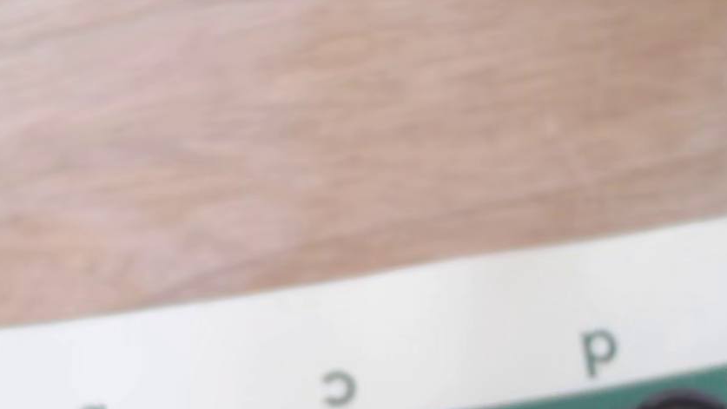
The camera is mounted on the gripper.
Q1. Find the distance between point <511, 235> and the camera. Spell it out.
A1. Sixteen centimetres.

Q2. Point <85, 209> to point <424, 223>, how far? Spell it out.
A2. Five centimetres.

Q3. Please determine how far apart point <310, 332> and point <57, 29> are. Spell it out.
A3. Seven centimetres.

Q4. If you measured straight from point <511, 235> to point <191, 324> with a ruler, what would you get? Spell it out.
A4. Five centimetres.

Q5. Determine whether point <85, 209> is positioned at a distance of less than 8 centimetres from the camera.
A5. Nope.

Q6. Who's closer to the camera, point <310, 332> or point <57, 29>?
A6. Point <310, 332>.

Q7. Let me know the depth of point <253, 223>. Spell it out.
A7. Sixteen centimetres.

